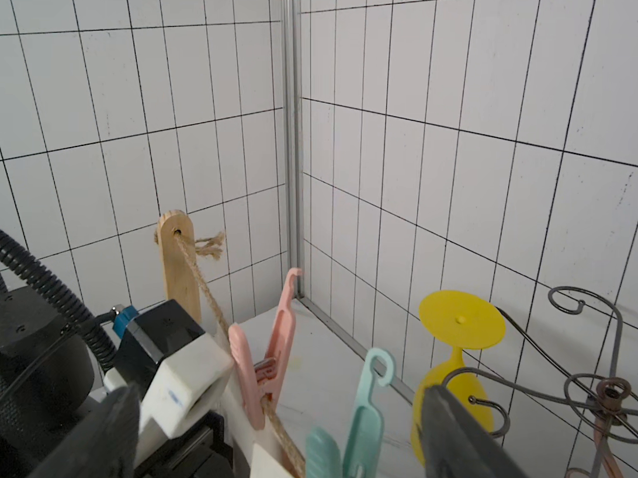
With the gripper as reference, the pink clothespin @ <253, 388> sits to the left.
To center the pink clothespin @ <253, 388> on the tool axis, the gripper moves 1 cm to the left and 8 cm down.
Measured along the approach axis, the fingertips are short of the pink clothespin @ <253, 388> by 7 cm.
